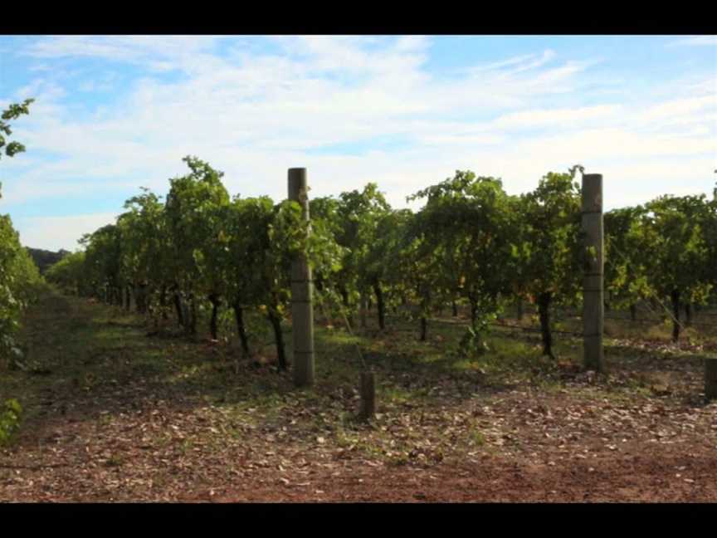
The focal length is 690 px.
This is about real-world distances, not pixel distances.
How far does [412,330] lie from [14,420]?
16421mm

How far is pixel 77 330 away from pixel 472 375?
1435 cm

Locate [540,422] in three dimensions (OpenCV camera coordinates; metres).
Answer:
(2.24, 1.89, 8.48)

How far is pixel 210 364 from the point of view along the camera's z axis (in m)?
13.0

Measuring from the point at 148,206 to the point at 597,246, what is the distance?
1272cm

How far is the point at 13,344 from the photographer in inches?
206

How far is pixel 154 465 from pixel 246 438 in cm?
129

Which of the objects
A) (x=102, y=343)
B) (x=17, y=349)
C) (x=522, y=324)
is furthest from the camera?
(x=522, y=324)

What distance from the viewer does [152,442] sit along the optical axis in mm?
7594

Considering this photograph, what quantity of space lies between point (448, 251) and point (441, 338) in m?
5.68

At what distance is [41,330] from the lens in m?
23.2

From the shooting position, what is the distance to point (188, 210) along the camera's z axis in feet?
49.3

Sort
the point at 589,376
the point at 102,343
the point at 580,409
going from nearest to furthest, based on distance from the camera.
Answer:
the point at 580,409 < the point at 589,376 < the point at 102,343

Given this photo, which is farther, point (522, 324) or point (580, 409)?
point (522, 324)

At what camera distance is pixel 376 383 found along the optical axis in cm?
1120

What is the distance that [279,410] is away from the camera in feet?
30.3

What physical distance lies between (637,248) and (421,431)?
10.3m

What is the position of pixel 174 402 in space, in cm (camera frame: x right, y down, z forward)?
(-260, 188, 973)

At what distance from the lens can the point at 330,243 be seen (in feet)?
37.4

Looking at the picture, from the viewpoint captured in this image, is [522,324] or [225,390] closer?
[225,390]

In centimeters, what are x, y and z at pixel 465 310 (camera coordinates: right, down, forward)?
(489, 191, 3130)

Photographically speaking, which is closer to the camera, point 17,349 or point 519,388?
point 17,349

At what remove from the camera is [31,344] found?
1797 cm
